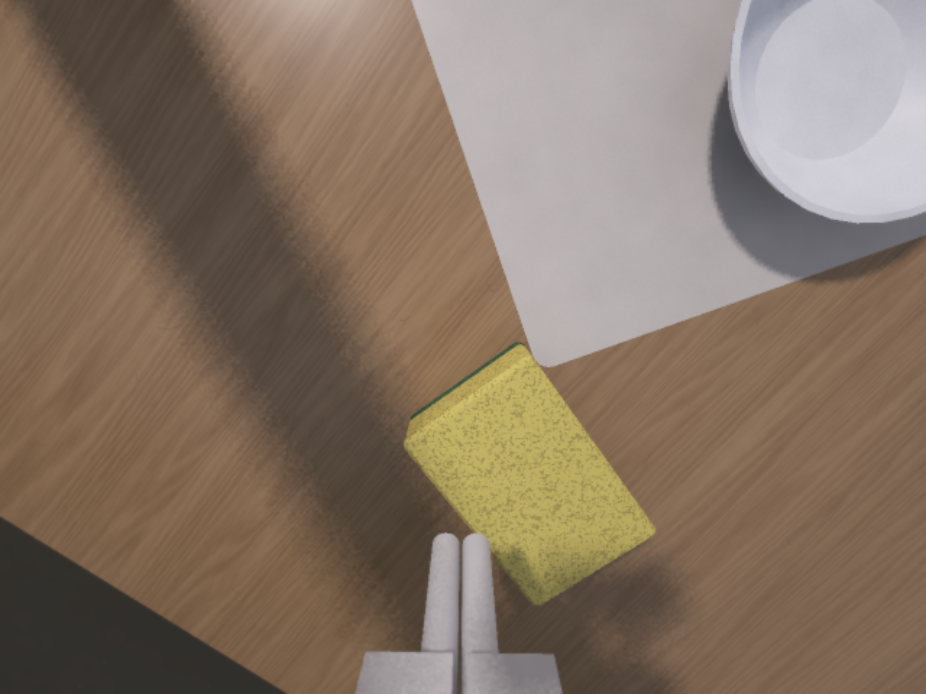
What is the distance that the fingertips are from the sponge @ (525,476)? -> 6 centimeters
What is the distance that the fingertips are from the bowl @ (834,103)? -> 23 centimeters
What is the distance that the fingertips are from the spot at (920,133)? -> 25 centimeters
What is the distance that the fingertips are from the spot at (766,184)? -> 20 centimeters
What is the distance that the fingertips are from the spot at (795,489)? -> 20 centimeters
